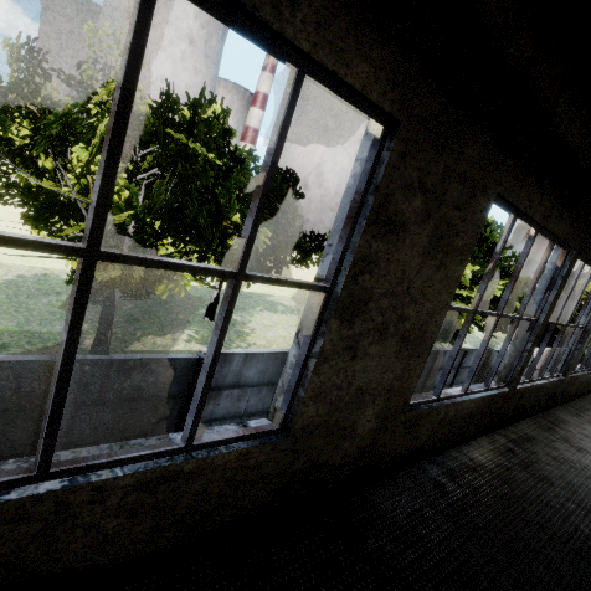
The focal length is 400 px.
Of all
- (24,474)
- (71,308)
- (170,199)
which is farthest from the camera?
(170,199)

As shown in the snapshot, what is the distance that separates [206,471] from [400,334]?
7.36ft

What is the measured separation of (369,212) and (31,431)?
22.6ft

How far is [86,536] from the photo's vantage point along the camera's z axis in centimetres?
234

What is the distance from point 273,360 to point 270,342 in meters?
12.5

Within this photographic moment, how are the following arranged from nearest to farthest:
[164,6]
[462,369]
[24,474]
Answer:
1. [24,474]
2. [462,369]
3. [164,6]

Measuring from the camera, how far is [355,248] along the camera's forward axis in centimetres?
309

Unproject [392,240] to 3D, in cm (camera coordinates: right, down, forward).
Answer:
(80, -46, 338)

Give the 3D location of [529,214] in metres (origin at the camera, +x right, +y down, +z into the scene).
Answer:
(2.86, -1.00, 5.13)

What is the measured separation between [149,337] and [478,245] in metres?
15.7

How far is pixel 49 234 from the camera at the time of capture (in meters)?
11.2

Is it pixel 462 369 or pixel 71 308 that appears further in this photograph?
pixel 462 369

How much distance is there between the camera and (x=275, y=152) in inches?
92.5

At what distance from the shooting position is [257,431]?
322 cm

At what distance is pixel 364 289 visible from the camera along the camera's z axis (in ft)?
11.0

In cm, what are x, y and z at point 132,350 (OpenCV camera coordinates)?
(-671, 228, 1586)

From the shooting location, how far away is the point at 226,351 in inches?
359

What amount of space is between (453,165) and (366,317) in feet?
5.01

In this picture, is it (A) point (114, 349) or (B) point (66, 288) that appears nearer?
(A) point (114, 349)

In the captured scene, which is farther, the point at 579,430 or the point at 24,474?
the point at 579,430

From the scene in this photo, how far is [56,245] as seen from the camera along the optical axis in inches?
67.9

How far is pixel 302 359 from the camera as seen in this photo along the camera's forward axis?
328 cm

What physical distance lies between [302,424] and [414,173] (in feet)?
7.46
